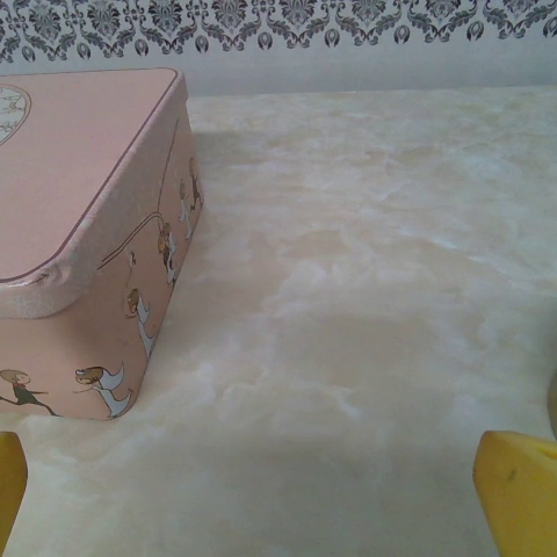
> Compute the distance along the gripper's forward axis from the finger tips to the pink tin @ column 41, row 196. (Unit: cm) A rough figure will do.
10
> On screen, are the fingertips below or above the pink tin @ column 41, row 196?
below
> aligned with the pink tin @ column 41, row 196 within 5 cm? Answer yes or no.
no
